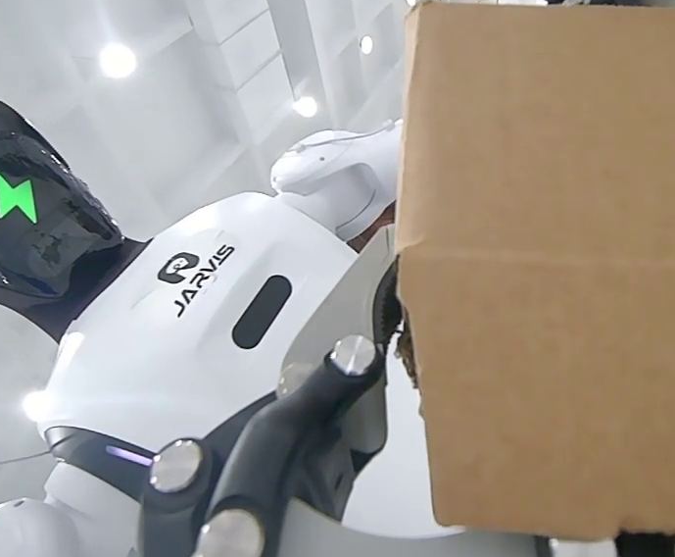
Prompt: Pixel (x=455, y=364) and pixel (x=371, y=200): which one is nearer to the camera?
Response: pixel (x=455, y=364)

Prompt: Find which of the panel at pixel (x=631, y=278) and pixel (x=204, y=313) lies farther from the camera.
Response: pixel (x=204, y=313)

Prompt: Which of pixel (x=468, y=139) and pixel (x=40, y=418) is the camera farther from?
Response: pixel (x=40, y=418)

